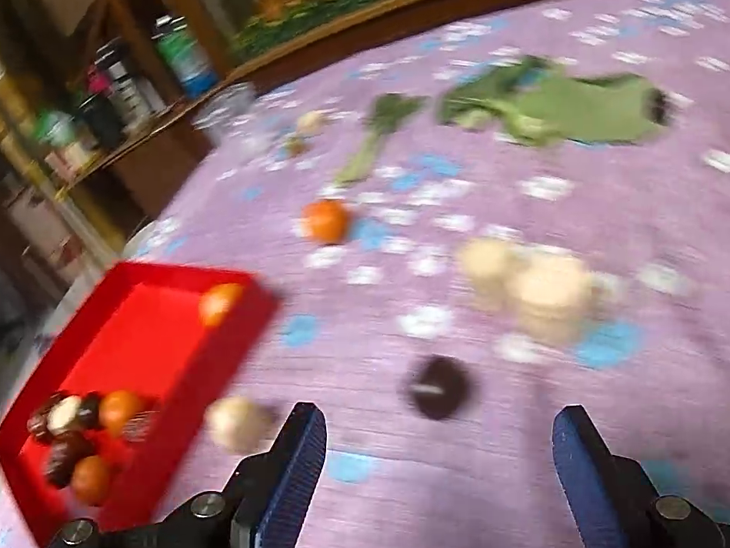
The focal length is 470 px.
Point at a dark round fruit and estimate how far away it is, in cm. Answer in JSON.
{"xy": [437, 388], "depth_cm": 19.3}
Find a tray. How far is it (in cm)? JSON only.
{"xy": [137, 313], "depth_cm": 37.1}
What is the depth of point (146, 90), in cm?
147.4
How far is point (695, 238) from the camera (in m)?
0.216
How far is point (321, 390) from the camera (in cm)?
23.9
